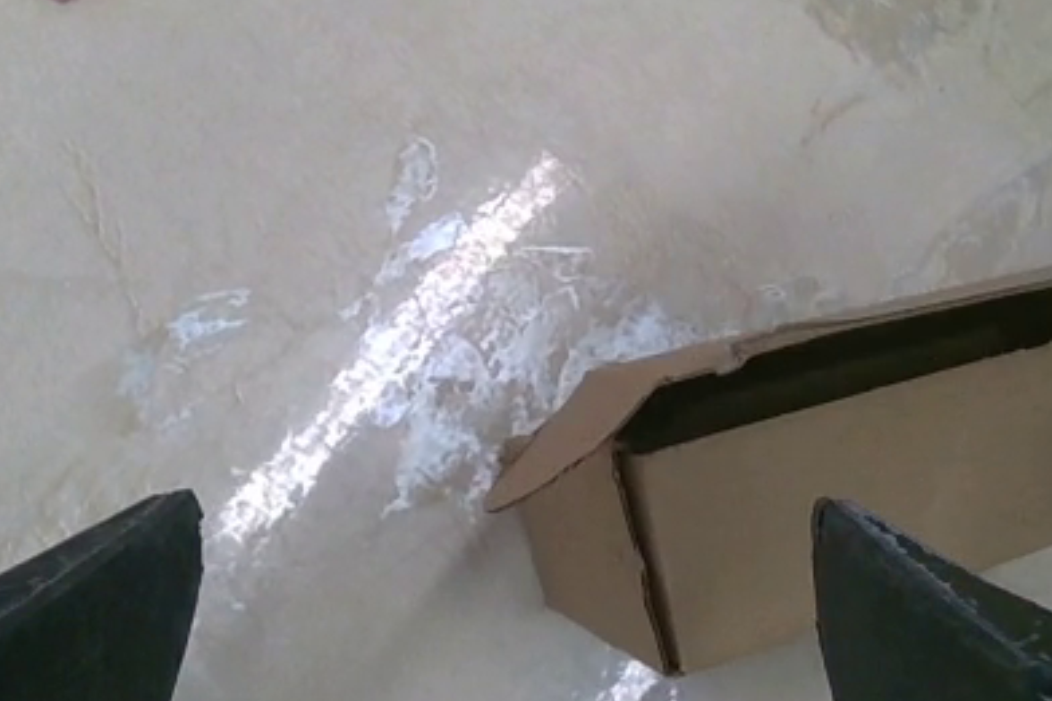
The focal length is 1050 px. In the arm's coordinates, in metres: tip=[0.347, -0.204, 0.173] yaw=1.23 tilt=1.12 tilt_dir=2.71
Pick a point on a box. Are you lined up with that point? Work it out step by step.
Box: at (1010, 417)
Where the gripper would land if it went straight down: (416, 581)
Offset right in the picture ≈ 0.130 m
Offset up in the picture ≈ 0.034 m
Picture right, in the arm's axes = (cos(yaw), sin(yaw)) = (cos(1.23), sin(1.23)) = (0.334, 0.942)
Picture up, in the arm's axes = (-sin(yaw), cos(yaw)) = (-0.942, 0.334)
Move = offset right × picture right + offset up × picture up = 0.130 × (0.334, 0.942) + 0.034 × (-0.942, 0.334) = (0.011, 0.134) m
Target = tip + move = (0.347, -0.204) + (0.011, 0.134) = (0.358, -0.070) m
Distance to move = √(0.011² + 0.134²) = 0.134 m
Lined up (within 0.02 m)? 0.134 ≥ 0.02, so no
